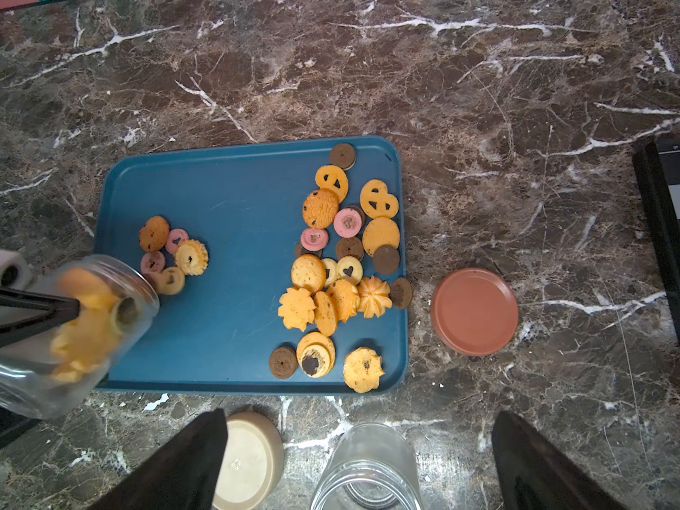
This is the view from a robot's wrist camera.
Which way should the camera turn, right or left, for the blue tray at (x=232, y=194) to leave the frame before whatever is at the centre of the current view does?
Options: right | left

right

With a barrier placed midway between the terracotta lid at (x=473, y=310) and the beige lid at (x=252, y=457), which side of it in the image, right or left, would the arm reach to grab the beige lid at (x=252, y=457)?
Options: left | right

left

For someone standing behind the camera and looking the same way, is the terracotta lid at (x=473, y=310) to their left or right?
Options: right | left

right

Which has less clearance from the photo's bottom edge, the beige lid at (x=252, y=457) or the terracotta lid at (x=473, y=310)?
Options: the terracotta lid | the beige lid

the beige lid

